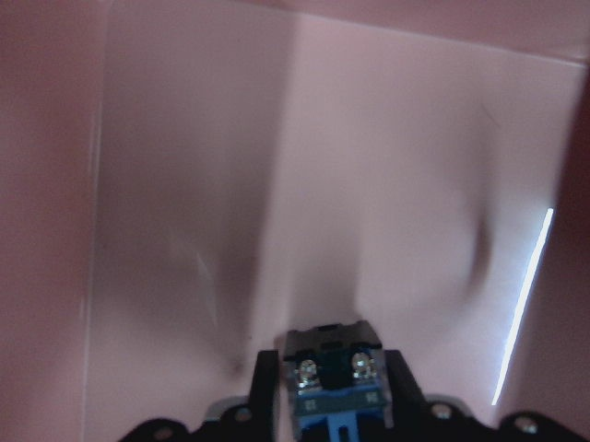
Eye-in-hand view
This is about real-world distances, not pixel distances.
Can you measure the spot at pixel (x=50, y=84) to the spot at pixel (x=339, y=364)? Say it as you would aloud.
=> Twelve centimetres
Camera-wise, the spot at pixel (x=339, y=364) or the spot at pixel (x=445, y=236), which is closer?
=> The spot at pixel (x=339, y=364)
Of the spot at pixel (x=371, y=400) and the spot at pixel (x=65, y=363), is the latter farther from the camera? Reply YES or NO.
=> YES
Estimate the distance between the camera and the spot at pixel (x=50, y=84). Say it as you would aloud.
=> Twelve centimetres
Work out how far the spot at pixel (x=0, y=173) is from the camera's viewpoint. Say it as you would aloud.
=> Eleven centimetres
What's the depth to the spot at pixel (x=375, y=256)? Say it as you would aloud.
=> Fifteen centimetres
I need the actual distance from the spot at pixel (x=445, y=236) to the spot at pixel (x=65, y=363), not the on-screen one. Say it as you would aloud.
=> Fourteen centimetres
